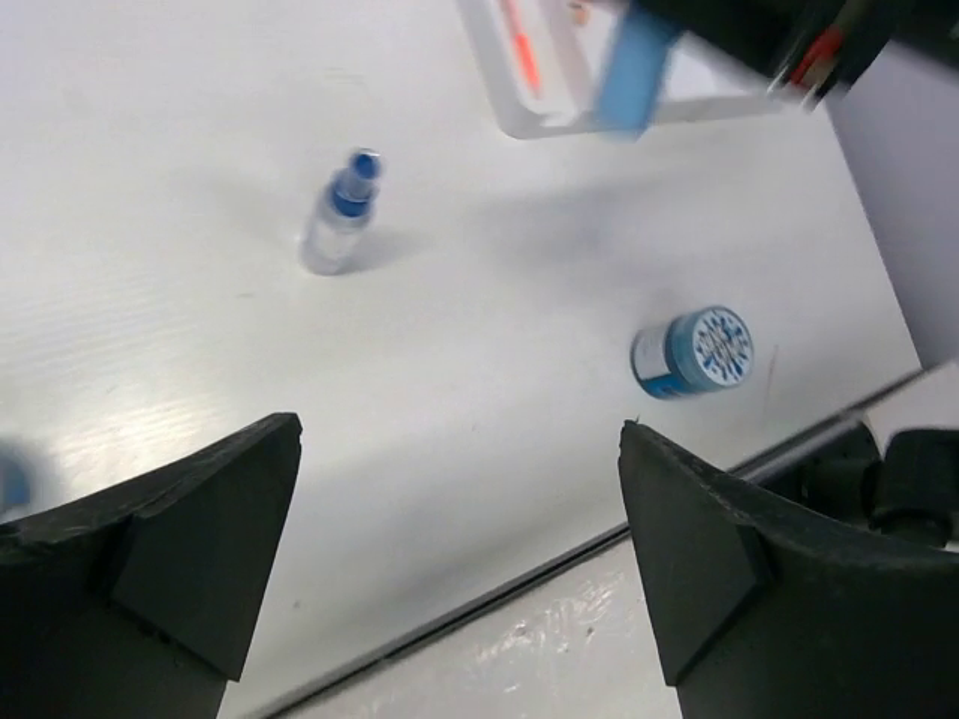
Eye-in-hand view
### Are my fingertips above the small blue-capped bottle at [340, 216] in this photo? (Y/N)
N

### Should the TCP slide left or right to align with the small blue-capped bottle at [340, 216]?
left

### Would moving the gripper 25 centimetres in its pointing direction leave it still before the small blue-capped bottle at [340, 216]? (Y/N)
N

